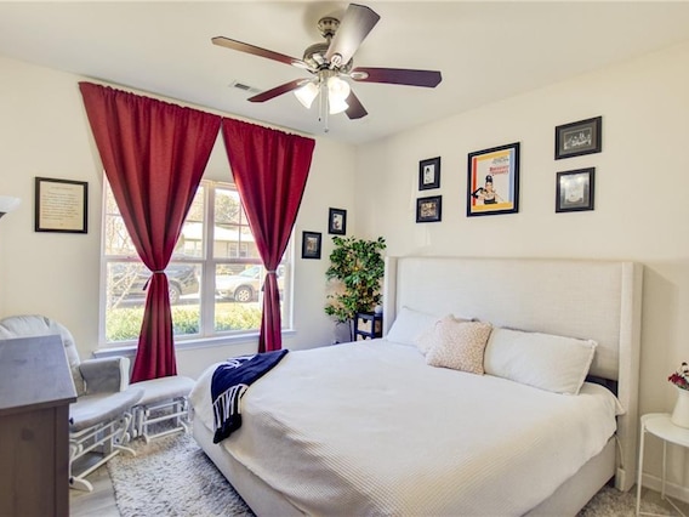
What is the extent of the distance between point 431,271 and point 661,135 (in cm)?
188

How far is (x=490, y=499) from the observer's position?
1.46 m

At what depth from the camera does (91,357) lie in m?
3.01

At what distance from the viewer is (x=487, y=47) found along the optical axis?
2.44m

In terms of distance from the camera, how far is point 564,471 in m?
1.82

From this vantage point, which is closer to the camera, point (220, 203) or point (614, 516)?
point (614, 516)

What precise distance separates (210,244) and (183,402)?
1.42 meters

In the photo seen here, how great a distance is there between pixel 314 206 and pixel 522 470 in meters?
3.25

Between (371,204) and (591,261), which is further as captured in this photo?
(371,204)

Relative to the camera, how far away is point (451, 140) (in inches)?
143

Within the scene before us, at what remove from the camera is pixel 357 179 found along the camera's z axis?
4.65 metres

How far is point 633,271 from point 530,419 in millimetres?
1216

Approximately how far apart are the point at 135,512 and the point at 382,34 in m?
3.01

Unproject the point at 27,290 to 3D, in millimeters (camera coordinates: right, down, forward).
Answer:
(-2327, 235, 2780)

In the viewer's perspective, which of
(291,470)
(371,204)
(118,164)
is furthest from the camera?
(371,204)

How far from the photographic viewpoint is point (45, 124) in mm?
2828

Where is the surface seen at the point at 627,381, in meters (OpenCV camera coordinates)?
(1.73, 0.75, 2.36)

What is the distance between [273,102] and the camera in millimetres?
3384

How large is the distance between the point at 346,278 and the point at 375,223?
2.35 ft

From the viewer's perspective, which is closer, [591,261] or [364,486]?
[364,486]

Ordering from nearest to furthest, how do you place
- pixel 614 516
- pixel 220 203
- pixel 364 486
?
1. pixel 364 486
2. pixel 614 516
3. pixel 220 203

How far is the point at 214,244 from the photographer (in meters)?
3.68

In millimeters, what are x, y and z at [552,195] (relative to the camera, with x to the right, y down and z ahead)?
(1585, -477, 2945)
